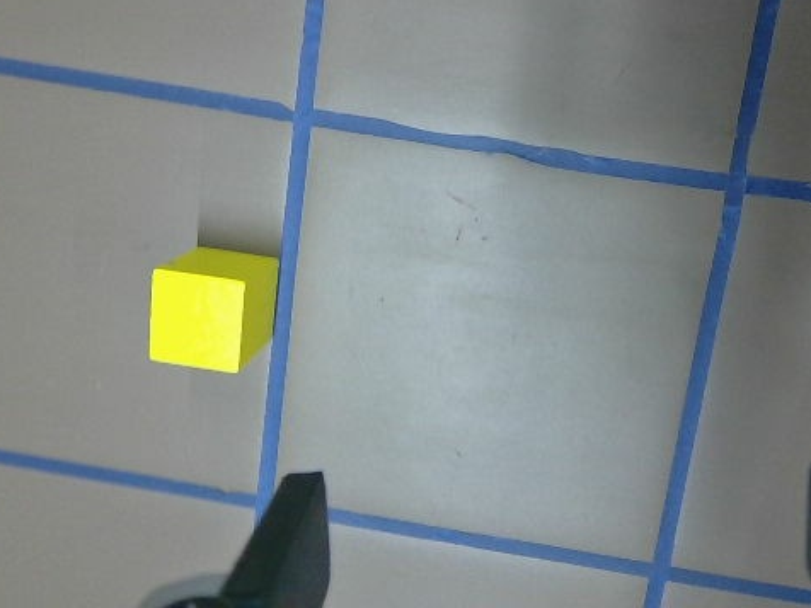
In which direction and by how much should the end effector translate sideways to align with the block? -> Left by 162 millimetres.
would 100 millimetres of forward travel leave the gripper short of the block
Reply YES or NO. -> YES.
